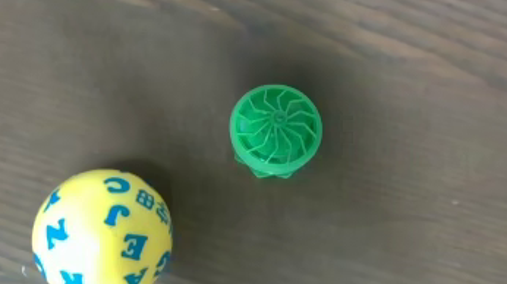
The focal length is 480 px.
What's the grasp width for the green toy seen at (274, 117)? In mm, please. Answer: 50 millimeters
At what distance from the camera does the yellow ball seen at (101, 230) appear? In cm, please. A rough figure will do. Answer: 21 centimeters
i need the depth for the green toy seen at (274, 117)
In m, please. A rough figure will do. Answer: 0.26 meters
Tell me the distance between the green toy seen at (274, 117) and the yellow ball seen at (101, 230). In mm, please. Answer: 112 millimeters
